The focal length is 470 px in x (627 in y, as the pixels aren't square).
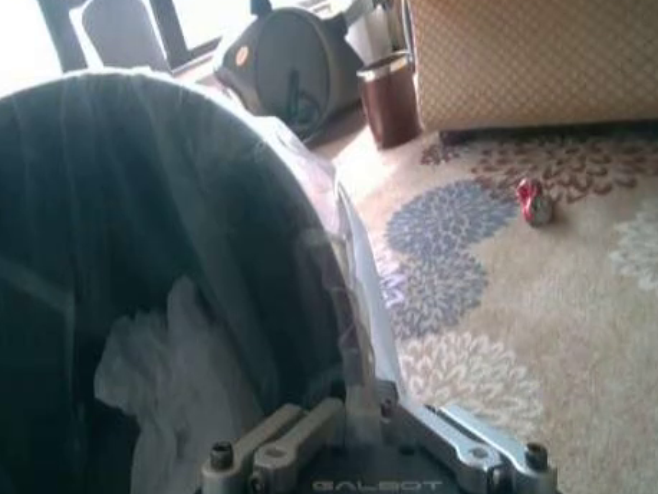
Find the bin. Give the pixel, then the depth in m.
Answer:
(75, 273), 0.219 m

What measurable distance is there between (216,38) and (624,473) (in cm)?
304.0

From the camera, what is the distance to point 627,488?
552 millimetres

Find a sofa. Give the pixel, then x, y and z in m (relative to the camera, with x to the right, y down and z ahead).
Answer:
(563, 15), at (0.628, -0.465, 1.221)

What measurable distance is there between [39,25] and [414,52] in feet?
6.924

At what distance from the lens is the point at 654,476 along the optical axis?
55.0 centimetres

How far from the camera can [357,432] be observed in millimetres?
170

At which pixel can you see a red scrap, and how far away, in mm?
(533,200), 1055 mm

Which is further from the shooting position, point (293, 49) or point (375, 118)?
point (293, 49)

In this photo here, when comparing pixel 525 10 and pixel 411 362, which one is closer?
pixel 411 362

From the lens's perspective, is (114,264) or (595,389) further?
(595,389)

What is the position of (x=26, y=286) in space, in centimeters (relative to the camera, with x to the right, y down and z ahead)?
(-13.6, 1.3, 21.1)

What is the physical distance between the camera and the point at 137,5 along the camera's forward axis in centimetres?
264.7

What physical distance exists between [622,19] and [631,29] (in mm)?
29

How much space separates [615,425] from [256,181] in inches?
24.78

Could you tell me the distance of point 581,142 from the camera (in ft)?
4.268

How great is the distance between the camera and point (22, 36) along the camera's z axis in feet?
8.101

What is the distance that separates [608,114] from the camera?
1198 millimetres

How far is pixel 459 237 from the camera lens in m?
1.144

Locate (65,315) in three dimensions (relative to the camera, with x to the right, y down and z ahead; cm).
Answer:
(-12.4, 2.4, 22.1)
